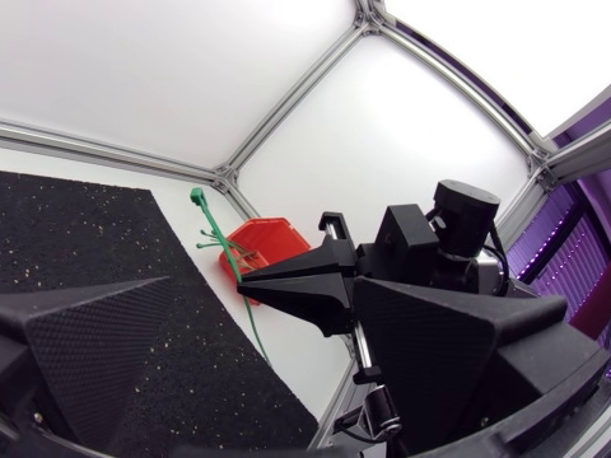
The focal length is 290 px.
So how far away from us is the surface at (280, 176) in this picture?
(A) 45 cm
(B) 89 cm
(B) 89 cm

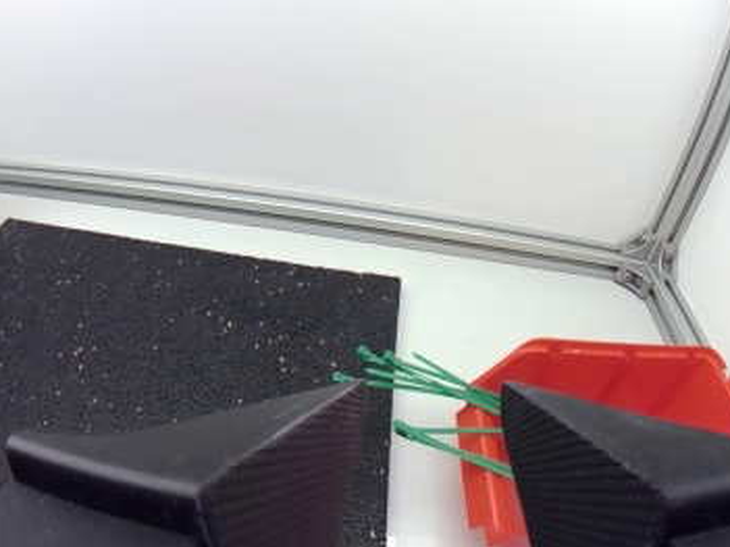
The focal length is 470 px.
So how far away from us is the surface at (125, 387) in this picture?
(A) 63 cm
(B) 101 cm
(C) 39 cm
(C) 39 cm

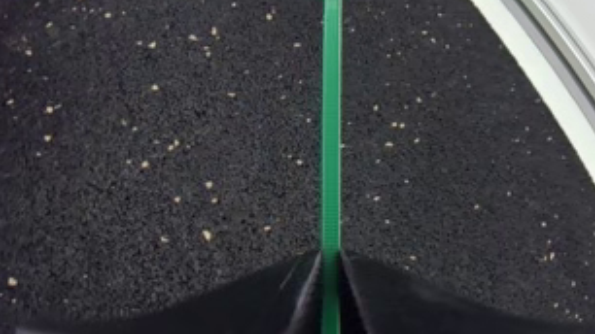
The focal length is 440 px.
So how far away from us is the surface at (72, 98) in this picture?
(A) 15 cm
(B) 27 cm
(B) 27 cm

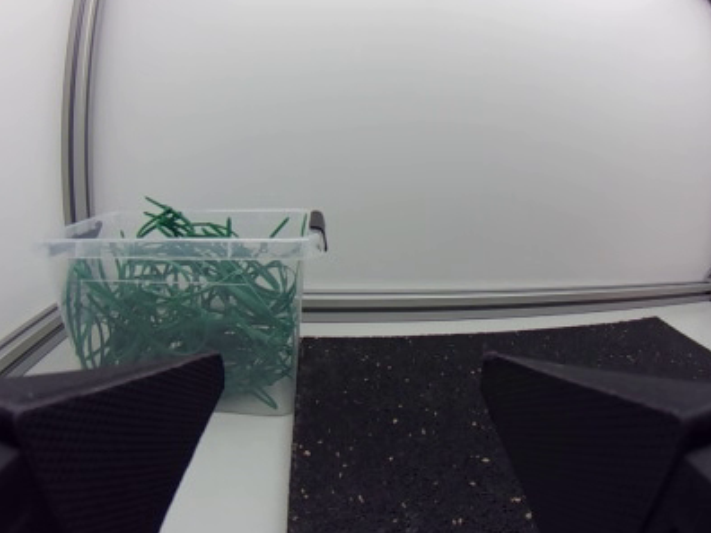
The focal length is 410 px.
So how far away from us is the surface at (487, 131) in this picture?
(A) 60 cm
(B) 598 cm
(C) 278 cm
(D) 129 cm
(A) 60 cm

